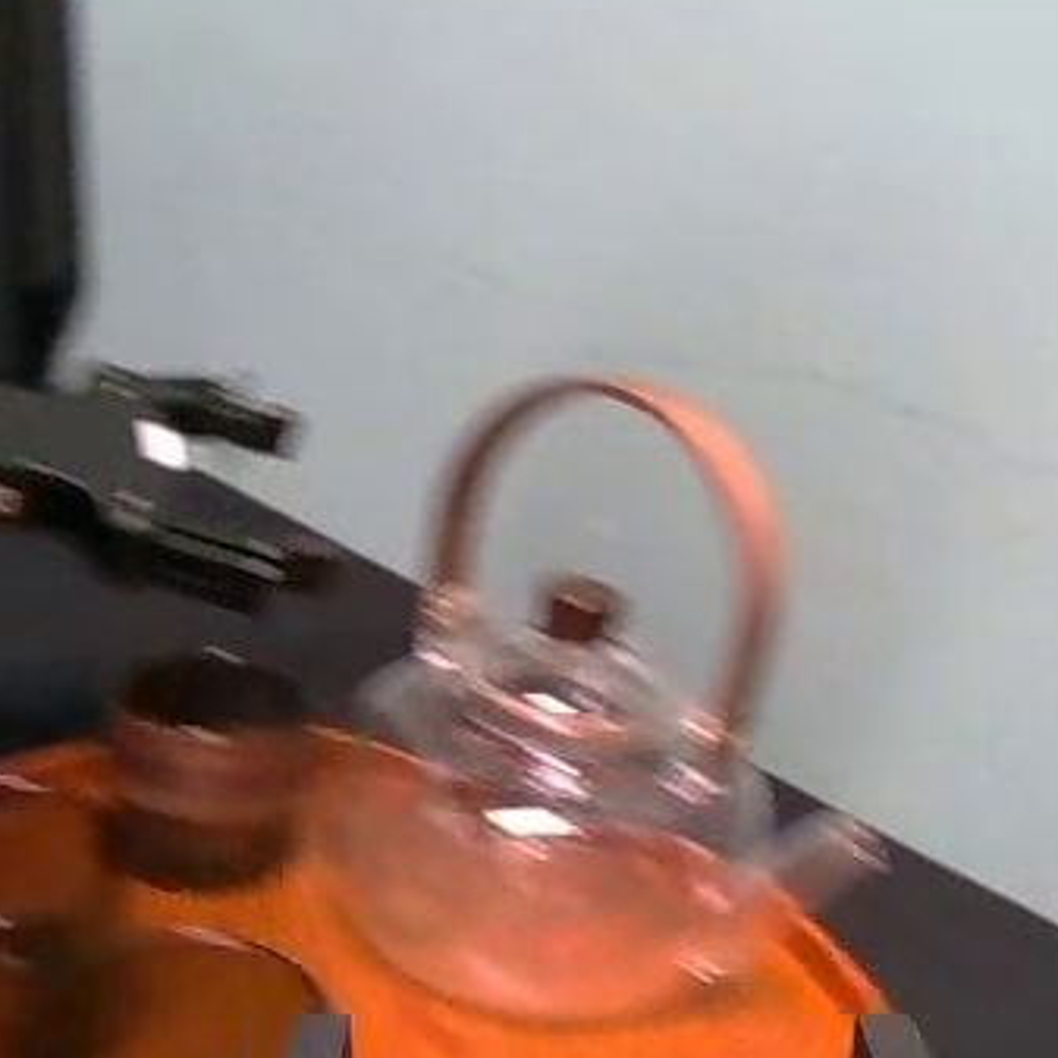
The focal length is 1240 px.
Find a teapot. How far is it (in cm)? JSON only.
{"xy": [547, 836], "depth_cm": 36.3}
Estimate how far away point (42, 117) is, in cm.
94.8
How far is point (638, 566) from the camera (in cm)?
65.0
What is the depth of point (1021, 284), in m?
0.492
